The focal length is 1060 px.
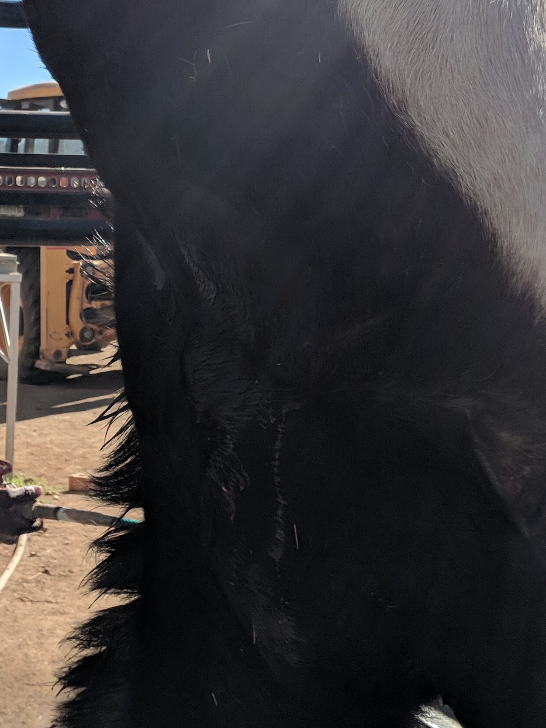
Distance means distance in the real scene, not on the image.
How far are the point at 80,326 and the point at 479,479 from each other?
493 inches

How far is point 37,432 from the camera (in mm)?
10170

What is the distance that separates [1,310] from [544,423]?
9930mm

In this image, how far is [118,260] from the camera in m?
0.86

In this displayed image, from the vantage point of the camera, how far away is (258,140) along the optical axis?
25.0 inches

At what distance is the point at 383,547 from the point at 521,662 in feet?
0.45

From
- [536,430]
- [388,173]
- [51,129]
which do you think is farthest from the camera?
[51,129]

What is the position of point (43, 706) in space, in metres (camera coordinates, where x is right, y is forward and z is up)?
(-1.03, 4.78, -1.52)

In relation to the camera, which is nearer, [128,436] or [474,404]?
[474,404]

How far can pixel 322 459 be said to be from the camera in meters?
0.75

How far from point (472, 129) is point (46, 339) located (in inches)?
495

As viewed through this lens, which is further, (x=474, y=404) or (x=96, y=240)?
(x=96, y=240)

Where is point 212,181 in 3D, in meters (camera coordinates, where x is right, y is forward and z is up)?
(-0.04, 0.66, 0.11)

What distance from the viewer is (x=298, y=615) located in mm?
786

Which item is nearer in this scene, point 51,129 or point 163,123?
point 163,123

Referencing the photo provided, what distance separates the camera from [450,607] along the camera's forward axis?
2.61ft

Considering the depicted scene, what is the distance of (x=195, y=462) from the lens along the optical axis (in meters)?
0.80

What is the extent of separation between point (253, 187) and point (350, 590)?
306 mm

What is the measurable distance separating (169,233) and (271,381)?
12 cm

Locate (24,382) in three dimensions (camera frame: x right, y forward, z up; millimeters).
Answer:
(-3155, 13282, -229)

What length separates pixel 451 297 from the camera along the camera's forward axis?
2.23ft

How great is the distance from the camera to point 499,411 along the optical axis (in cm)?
76

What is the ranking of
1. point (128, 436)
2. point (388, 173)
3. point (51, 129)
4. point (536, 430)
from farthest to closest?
1. point (51, 129)
2. point (128, 436)
3. point (536, 430)
4. point (388, 173)
